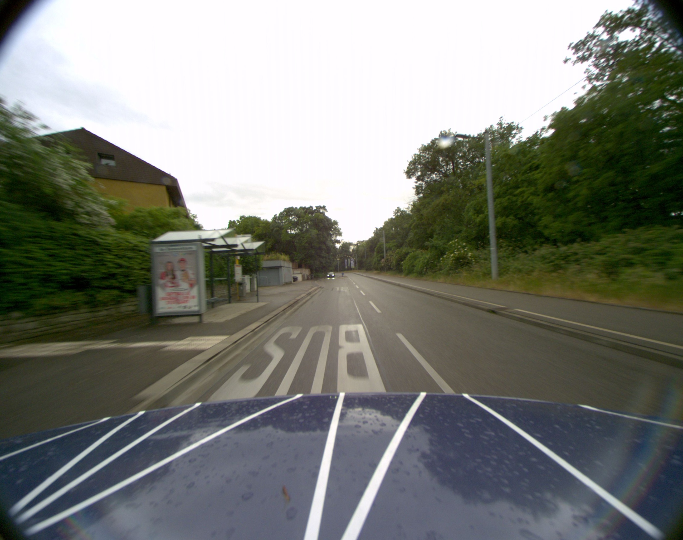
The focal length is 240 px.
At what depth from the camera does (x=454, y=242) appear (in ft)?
72.8

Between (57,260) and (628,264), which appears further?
(628,264)

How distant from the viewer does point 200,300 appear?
6.78m

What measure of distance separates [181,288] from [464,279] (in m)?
15.7

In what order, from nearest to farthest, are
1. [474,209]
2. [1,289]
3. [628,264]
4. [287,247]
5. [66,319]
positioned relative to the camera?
1. [1,289]
2. [66,319]
3. [628,264]
4. [474,209]
5. [287,247]

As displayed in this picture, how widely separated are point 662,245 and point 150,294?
1645cm

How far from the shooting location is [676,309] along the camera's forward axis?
582cm

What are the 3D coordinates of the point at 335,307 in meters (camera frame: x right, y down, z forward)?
(-0.34, 1.56, 10.71)

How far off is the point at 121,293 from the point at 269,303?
5.36 meters

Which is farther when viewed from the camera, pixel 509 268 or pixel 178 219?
pixel 509 268

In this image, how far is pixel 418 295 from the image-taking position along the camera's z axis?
1367 centimetres

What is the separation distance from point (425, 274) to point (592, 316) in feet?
57.7

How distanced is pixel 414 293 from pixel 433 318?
23.8 feet

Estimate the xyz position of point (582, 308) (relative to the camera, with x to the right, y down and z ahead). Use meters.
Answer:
(7.34, 1.10, 7.34)

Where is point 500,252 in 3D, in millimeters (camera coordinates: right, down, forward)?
(10878, -1397, 16540)

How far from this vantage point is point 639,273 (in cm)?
779

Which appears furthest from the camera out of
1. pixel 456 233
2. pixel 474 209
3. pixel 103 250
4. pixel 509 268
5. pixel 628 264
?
pixel 456 233

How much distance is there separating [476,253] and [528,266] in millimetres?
5702

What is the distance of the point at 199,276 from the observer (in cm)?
679

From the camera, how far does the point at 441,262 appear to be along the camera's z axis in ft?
73.6

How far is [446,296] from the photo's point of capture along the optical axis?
11.7 meters

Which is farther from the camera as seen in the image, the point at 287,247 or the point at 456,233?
the point at 287,247

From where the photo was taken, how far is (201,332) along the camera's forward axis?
6.20m
